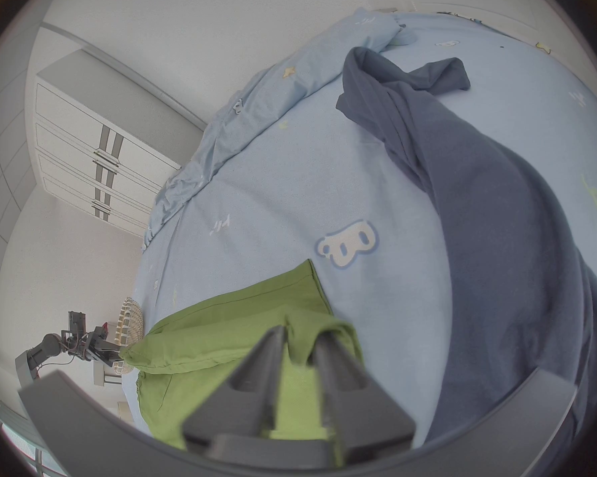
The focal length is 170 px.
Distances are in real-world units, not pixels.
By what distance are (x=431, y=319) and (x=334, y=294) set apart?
0.069 meters

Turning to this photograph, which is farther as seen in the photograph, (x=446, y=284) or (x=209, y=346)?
(x=209, y=346)

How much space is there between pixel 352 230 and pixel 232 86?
4.894 feet

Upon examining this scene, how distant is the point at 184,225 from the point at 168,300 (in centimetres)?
21.9

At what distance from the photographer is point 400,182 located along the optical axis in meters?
0.127

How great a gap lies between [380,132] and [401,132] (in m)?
0.032

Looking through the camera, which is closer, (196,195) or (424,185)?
(424,185)

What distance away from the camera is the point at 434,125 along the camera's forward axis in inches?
3.17

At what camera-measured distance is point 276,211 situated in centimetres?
20.7

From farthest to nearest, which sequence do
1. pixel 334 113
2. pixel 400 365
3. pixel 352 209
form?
pixel 334 113
pixel 352 209
pixel 400 365

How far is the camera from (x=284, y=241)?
0.590 feet

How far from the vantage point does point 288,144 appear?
25.9 cm

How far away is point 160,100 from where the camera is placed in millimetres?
916

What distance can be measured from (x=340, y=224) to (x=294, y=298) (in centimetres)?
7.4

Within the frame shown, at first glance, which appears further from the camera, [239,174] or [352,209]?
[239,174]

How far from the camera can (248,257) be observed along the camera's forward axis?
8.11 inches

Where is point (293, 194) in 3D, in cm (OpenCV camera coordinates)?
(-0.6, -5.2, 20.0)

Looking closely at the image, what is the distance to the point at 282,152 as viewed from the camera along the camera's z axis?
26.0cm

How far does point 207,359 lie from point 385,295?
184 mm

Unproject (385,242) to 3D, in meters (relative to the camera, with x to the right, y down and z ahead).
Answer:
(0.064, 0.003, 0.119)

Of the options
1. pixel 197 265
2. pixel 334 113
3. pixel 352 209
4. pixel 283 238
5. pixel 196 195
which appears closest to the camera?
pixel 352 209

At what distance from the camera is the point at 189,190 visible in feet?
1.663

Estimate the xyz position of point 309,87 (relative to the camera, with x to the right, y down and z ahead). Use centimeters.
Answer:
(2.5, -31.1, 28.7)
